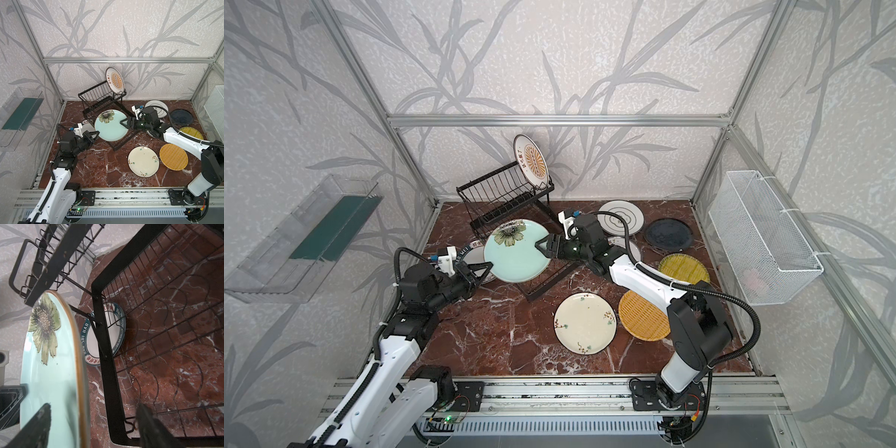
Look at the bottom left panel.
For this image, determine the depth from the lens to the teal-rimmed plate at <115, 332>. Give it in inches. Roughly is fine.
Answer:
14 inches
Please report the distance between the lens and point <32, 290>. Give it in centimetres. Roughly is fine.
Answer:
17 centimetres
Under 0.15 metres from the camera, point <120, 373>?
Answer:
No
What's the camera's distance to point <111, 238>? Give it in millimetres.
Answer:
529 millimetres
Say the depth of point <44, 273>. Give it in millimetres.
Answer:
150 millimetres
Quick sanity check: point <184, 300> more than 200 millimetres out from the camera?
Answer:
Yes
